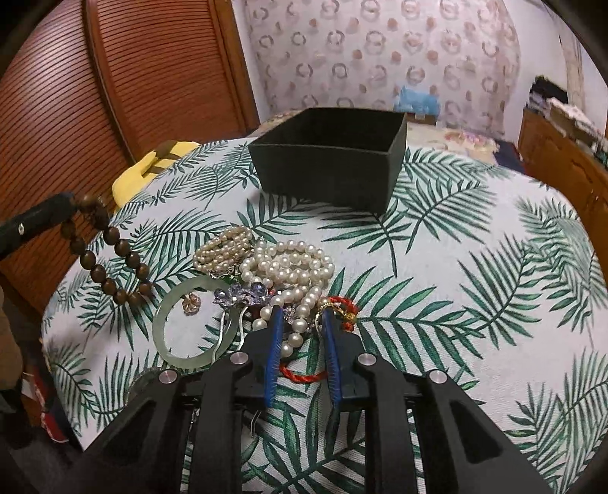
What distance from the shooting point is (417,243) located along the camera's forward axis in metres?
0.16

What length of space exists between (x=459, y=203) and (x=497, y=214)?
0.144 ft

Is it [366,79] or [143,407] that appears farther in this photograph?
[366,79]

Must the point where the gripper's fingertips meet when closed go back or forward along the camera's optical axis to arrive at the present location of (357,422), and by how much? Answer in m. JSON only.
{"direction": "back", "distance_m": 0.036}

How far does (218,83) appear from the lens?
92.9 centimetres

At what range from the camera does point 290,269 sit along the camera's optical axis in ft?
0.50

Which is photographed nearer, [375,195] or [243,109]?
[375,195]

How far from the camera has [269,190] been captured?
0.760 ft

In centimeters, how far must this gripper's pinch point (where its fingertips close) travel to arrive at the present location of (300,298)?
1.4

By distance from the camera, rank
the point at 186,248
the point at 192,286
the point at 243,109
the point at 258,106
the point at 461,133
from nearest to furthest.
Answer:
1. the point at 192,286
2. the point at 186,248
3. the point at 461,133
4. the point at 243,109
5. the point at 258,106

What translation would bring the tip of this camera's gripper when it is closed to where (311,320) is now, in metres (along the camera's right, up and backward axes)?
(0.004, -0.001, -0.003)

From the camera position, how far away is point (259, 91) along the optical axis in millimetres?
1832

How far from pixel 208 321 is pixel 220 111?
1.25m

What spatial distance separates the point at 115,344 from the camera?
0.465 feet

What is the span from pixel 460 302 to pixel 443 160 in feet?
0.64

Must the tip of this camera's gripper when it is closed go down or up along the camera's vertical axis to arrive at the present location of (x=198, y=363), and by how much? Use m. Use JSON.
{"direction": "down", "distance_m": 0.030}

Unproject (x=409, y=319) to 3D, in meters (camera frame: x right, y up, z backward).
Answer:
(0.063, -0.037, -0.125)

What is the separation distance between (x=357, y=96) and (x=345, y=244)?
202.5 cm

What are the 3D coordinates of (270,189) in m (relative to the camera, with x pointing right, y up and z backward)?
(-0.032, 0.068, -0.229)

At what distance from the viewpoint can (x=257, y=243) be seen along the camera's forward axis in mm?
173

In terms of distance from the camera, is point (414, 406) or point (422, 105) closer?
point (414, 406)

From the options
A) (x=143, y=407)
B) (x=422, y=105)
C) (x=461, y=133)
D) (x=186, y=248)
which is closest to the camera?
(x=143, y=407)

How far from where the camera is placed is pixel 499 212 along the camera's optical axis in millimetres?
164

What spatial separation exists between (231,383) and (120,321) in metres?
0.17

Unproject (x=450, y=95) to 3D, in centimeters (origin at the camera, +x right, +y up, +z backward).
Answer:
(117.9, 127.9, -125.1)

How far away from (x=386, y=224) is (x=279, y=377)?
0.14m

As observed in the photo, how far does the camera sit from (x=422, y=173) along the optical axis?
220mm
